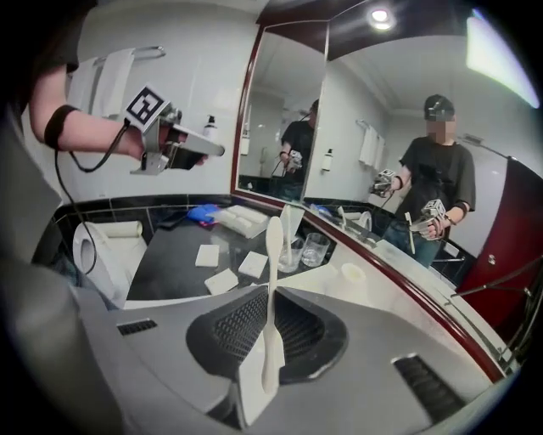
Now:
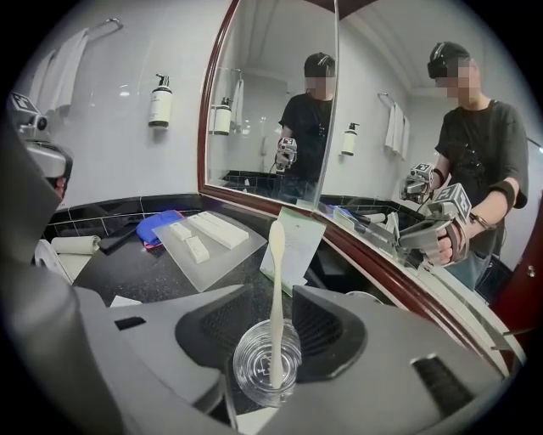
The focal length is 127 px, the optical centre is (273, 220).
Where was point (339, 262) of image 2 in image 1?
[311, 227]
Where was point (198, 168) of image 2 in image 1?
[231, 177]
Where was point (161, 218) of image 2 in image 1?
[205, 209]
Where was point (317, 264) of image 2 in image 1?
[301, 231]
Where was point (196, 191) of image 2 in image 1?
[228, 193]
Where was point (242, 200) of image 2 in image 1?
[260, 200]
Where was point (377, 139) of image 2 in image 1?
[353, 155]
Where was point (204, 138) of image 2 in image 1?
[236, 160]
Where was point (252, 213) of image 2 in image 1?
[268, 208]
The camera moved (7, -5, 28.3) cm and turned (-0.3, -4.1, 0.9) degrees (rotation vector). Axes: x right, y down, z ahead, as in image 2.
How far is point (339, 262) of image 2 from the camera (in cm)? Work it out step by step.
Same point in image 1: (311, 227)
Lens distortion: too large to triangulate
Depth by eye ≈ 20.3 cm
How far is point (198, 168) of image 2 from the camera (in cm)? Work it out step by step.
Same point in image 1: (231, 177)
Lens distortion: too large to triangulate
Depth by eye ≈ 37.4 cm
